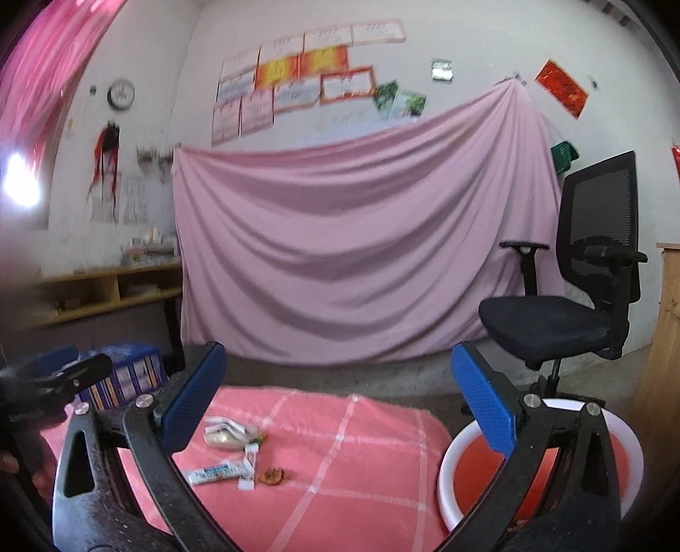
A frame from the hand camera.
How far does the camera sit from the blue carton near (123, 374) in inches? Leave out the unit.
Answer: 11.0
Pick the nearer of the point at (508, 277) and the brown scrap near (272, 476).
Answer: brown scrap near (272, 476)
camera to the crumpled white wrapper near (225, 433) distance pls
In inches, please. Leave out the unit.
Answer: 9.9
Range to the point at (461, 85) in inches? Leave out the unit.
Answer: 35.8
